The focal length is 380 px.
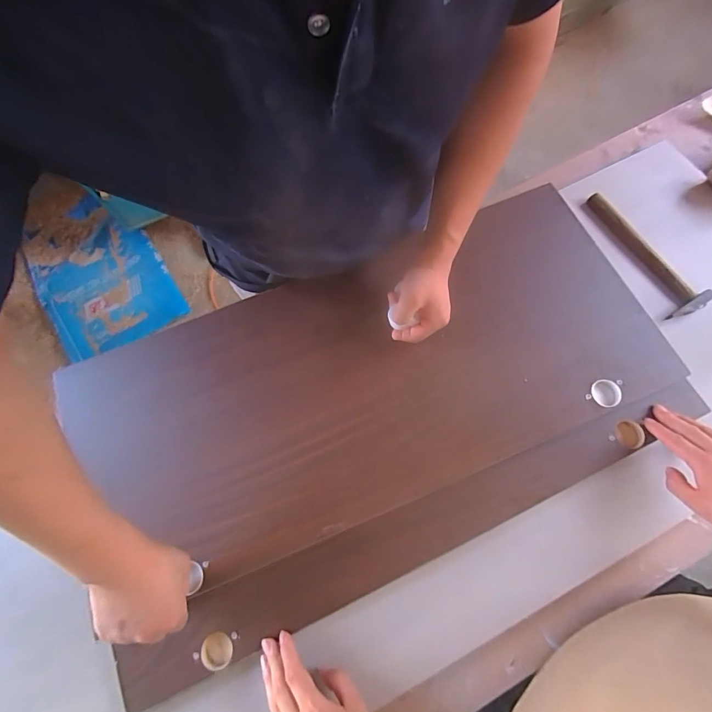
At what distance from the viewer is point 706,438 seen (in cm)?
45.0

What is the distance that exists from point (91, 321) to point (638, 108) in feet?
8.556

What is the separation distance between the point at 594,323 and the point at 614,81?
200.6 centimetres

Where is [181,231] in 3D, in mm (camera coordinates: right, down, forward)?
(-725, -515, 1568)

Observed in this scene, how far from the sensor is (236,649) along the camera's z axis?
446mm

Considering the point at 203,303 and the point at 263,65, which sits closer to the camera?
the point at 263,65

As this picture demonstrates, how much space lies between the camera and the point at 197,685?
43.7 centimetres

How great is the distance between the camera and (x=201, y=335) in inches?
21.86

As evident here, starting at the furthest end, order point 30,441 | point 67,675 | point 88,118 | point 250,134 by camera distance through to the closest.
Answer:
point 67,675 > point 30,441 > point 250,134 > point 88,118

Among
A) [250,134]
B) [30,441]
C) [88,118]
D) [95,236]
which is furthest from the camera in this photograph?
[95,236]

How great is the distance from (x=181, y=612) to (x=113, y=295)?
1434 millimetres

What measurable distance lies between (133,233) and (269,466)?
56.65 inches

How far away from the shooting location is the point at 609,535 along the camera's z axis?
48.5 cm

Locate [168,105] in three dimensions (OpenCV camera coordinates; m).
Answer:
(-0.101, -0.135, 0.203)

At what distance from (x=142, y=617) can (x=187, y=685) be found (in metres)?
0.152

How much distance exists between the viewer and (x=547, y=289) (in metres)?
0.569

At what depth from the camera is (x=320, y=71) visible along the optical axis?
21.4 cm

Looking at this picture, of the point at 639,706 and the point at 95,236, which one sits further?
the point at 95,236

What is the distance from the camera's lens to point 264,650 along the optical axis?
1.432ft

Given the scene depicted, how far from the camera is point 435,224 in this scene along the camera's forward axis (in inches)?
18.23

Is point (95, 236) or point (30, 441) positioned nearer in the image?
point (30, 441)

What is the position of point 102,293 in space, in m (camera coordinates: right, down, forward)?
(-0.994, -0.247, 1.484)

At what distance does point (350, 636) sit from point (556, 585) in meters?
0.256
